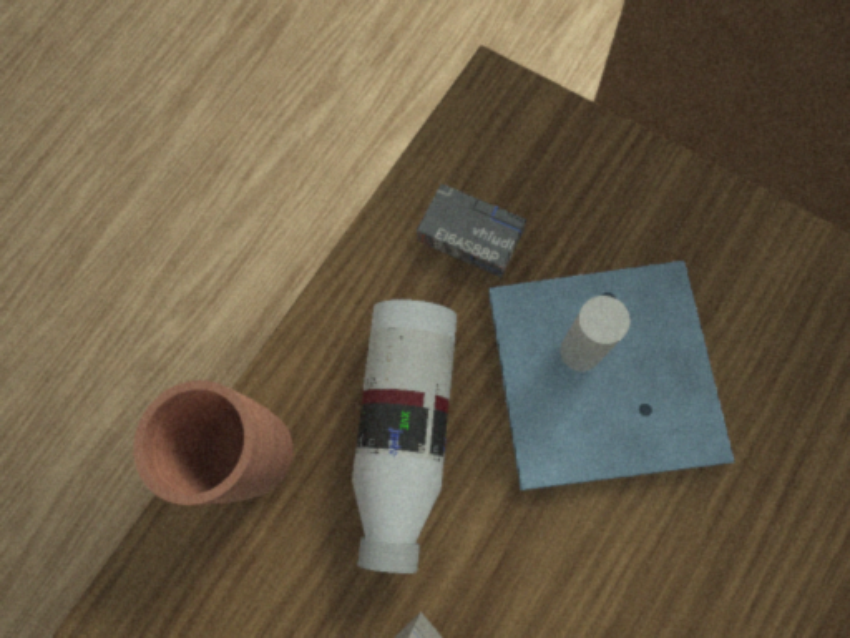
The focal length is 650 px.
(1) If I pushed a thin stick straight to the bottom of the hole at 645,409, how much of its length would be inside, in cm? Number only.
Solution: 0.6
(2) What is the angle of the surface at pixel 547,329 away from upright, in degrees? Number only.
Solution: 90
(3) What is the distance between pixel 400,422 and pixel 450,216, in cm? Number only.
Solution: 12.8
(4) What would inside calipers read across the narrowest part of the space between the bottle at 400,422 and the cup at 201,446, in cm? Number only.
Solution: 3.8
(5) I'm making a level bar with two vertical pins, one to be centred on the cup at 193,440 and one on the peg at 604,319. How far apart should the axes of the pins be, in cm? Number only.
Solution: 19.5
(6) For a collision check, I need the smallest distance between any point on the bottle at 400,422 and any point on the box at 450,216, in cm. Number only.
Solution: 3.8
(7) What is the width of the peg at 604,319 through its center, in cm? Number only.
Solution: 2.3
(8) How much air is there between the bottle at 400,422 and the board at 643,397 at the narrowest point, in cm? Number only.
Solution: 2.3
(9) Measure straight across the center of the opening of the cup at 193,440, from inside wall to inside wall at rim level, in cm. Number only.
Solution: 4.7
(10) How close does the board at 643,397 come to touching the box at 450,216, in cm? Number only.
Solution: 0.8
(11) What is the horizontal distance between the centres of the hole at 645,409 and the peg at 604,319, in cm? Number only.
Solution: 4.6
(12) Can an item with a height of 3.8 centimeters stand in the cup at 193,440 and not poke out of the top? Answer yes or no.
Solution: Yes
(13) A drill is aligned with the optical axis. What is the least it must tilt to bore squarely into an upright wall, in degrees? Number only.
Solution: 74
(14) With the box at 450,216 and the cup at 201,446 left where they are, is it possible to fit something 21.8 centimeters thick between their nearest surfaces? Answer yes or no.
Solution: No
